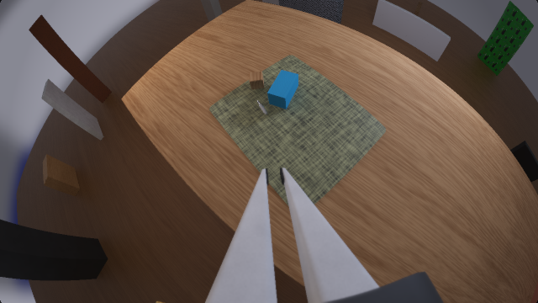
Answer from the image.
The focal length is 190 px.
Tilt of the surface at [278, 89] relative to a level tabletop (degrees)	0
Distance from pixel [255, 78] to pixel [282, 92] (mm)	80
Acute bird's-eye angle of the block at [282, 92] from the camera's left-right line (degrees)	65
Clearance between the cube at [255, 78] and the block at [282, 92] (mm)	30
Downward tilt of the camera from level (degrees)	67
